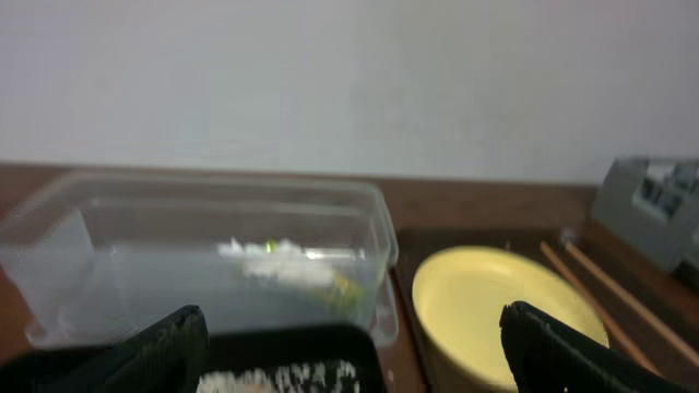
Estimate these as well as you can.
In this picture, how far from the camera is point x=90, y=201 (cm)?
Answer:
36.2 centimeters
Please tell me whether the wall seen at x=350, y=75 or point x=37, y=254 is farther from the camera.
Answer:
The wall seen at x=350, y=75
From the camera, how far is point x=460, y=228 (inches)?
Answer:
19.3 inches
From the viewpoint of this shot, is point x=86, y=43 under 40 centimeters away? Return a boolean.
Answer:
False
